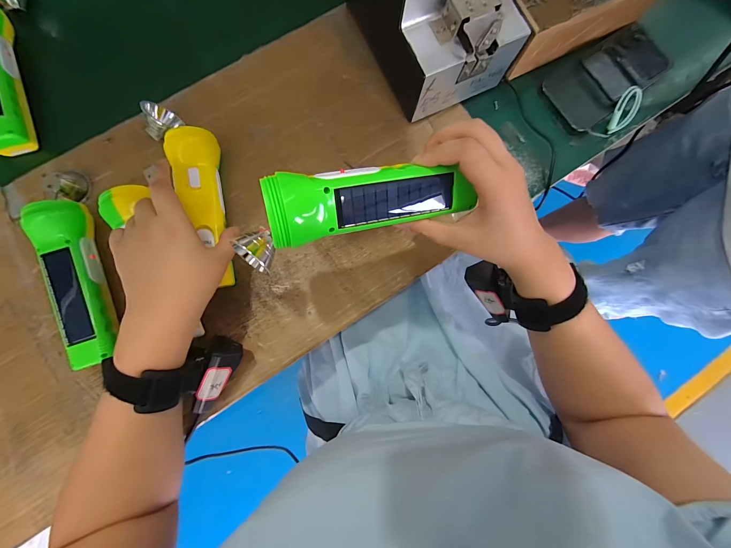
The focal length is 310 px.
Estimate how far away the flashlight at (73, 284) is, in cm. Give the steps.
Opposite edges: (41, 201), (100, 364)
Real span ≈ 17.4 cm
Apparent span = √((100 − 41)² + (364 − 201)²) = 173 px
Depth = focal length × real span ÷ apparent span = 310 × 17.4 ÷ 173 = 31.2 cm
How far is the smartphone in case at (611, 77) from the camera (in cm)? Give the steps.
Opposite edges: (562, 119), (660, 48)
Real span ≈ 15.1 cm
Apparent span = √((660 − 562)² + (119 − 48)²) = 121 px
Depth = focal length × real span ÷ apparent span = 310 × 15.1 ÷ 121 = 38.7 cm
